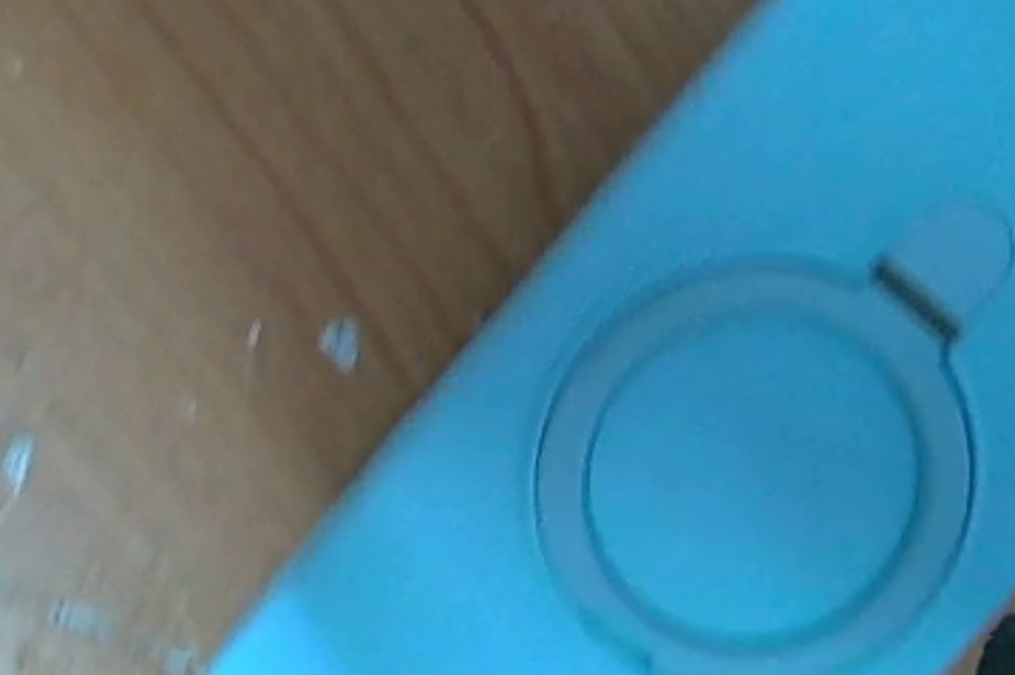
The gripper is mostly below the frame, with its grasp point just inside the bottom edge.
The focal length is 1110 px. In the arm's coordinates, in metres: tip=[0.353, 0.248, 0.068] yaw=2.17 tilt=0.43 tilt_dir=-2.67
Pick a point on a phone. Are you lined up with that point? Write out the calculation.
Phone: at (942, 236)
Where the gripper would land: (420, 506)
Offset right in the image ≈ 0.066 m
Offset up in the image ≈ 0.033 m
Image right, in the arm's axes = (cos(yaw), sin(yaw)) = (cos(2.17), sin(2.17)) = (-0.564, 0.826)
Image up, in the arm's axes = (-sin(yaw), cos(yaw)) = (-0.826, -0.564)
Move = offset right * image right + offset up * image up = 0.066 * (-0.564, 0.826) + 0.033 * (-0.826, -0.564) = (-0.064, 0.036) m
New position = tip + move = (0.353, 0.248) + (-0.064, 0.036) = (0.289, 0.284) m
Distance to move = sqrt((-0.064)^2 + 0.036^2) = 0.073 m
Lined up (within 0.02 m)? 0.073 >= 0.02, so no
